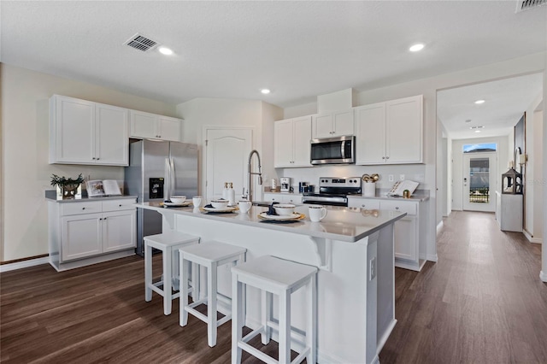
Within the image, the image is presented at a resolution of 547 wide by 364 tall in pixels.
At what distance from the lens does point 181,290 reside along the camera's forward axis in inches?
78.3

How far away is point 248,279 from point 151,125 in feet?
12.1

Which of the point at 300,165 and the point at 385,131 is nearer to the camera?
the point at 385,131

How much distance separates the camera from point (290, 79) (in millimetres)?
3689

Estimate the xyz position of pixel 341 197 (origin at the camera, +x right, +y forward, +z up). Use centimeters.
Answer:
(98, 383, -23)

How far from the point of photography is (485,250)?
4102 millimetres

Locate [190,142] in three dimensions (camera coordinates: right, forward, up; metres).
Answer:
(-1.48, 4.71, 0.71)

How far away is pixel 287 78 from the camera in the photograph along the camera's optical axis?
11.9 ft

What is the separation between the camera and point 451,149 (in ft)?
29.4

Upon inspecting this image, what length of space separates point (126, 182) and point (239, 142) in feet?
6.34

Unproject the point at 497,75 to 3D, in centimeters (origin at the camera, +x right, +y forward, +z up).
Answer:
(264, 312, 125)

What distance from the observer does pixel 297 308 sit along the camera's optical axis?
175cm

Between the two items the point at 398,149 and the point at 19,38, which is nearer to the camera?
the point at 19,38

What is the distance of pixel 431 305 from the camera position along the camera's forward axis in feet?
7.77

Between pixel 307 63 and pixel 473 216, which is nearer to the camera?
pixel 307 63

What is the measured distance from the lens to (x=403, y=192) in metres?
3.46

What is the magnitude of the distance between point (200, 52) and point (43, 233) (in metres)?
3.15

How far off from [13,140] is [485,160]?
11409 millimetres

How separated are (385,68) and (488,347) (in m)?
2.93

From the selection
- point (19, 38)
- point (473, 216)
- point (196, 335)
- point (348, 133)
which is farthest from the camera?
point (473, 216)

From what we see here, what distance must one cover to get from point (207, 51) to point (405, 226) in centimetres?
313

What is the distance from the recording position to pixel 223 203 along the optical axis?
1.98 metres

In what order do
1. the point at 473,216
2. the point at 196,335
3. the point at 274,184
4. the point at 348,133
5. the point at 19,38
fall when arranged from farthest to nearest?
1. the point at 473,216
2. the point at 274,184
3. the point at 348,133
4. the point at 19,38
5. the point at 196,335
